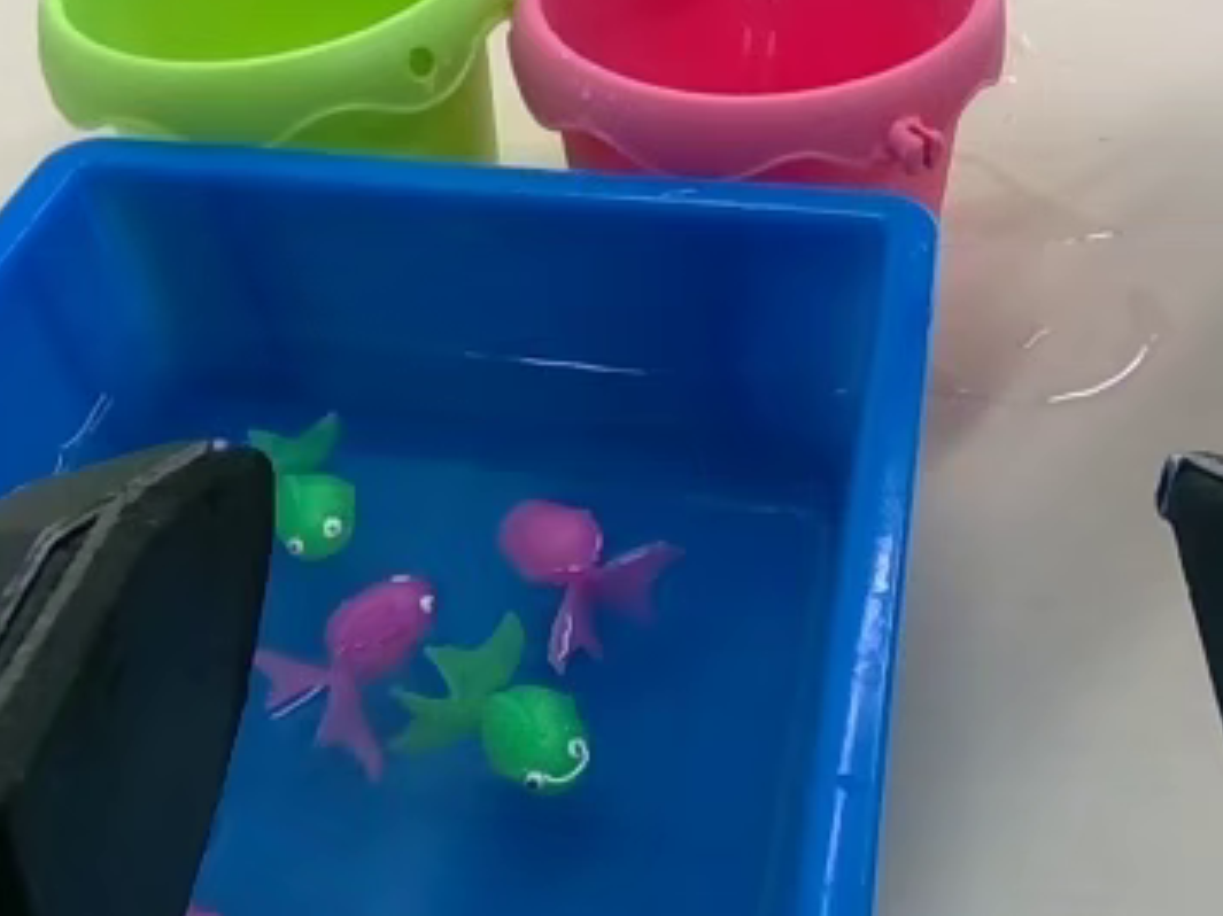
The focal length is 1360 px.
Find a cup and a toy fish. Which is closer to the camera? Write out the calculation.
Cup: pixel (590, 18), depth: about 34.5 cm
Toy fish: pixel (528, 728), depth: about 24.6 cm
Comparison: 24.6 < 34.5
Closer to the camera: toy fish
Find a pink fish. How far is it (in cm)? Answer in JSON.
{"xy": [552, 538], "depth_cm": 28.6}
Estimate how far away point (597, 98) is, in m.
0.297
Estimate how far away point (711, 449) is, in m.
0.307
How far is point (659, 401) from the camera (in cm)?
30.7
